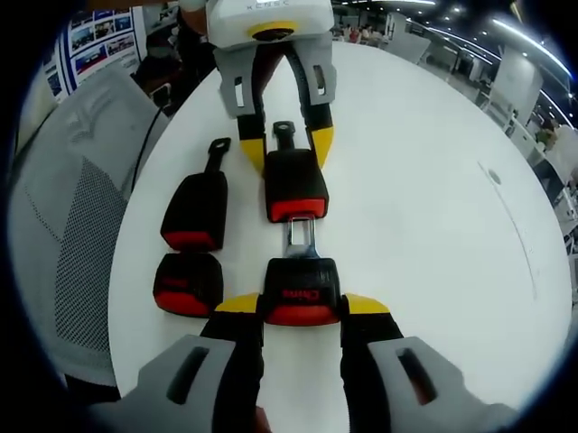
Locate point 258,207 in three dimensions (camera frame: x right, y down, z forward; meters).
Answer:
(-0.034, -0.008, 0.181)

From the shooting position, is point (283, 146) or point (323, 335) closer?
point (323, 335)

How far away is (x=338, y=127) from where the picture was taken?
0.825ft

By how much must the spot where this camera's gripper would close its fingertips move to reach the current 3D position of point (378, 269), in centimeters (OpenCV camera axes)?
(7.0, -1.5, 2.4)

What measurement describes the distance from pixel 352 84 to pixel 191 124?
340 millimetres

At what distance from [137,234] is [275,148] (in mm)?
190

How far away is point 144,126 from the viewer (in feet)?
0.739

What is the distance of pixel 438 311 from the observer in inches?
4.88

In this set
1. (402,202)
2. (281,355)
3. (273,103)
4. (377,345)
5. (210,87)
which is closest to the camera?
(377,345)

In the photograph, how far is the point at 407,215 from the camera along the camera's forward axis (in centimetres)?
18.2

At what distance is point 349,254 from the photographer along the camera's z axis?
0.157 m

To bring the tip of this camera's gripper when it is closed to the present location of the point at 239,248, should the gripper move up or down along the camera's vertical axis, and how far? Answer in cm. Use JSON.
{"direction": "up", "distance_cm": 3.4}

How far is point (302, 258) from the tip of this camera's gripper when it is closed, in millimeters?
33

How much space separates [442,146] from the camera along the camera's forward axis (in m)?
0.248

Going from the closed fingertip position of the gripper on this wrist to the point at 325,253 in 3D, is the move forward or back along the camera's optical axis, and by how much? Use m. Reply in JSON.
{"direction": "forward", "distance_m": 0.031}

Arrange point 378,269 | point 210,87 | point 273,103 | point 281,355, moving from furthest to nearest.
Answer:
point 210,87
point 273,103
point 378,269
point 281,355

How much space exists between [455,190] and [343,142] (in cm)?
18.6

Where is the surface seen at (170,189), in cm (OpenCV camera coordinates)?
(-14.7, -3.1, 19.1)

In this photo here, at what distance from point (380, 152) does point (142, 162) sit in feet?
1.164

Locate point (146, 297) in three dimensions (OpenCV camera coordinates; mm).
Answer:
(-134, 74, 124)

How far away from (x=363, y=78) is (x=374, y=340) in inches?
20.17

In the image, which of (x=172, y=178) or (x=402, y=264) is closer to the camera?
(x=402, y=264)

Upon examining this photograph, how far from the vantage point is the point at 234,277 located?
0.143m

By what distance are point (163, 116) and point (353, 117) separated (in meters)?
0.343

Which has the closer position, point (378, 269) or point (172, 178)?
point (378, 269)

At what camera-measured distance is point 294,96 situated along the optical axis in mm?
302

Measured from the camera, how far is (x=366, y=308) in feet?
0.285
